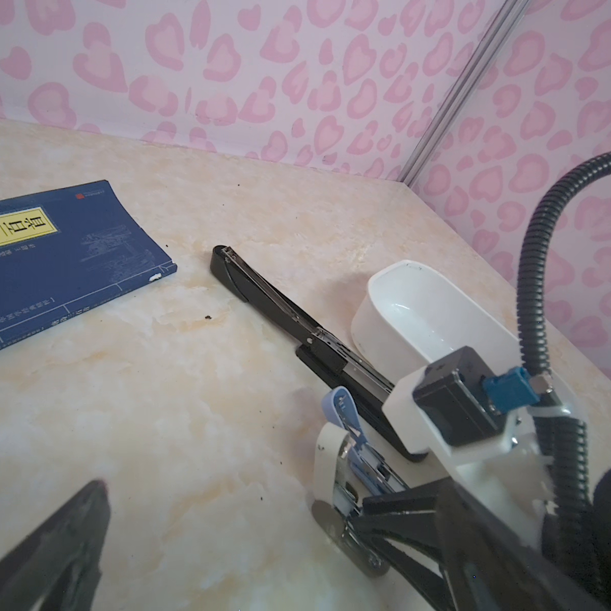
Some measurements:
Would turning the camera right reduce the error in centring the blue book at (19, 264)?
No.
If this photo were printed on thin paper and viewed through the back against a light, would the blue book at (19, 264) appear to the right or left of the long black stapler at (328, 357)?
Right.
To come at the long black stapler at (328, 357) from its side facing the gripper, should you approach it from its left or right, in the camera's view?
Left.
